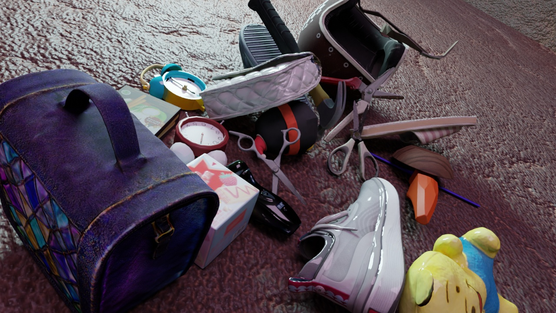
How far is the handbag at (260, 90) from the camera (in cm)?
68.6
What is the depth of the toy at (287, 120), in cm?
67.8
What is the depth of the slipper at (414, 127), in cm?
80.8
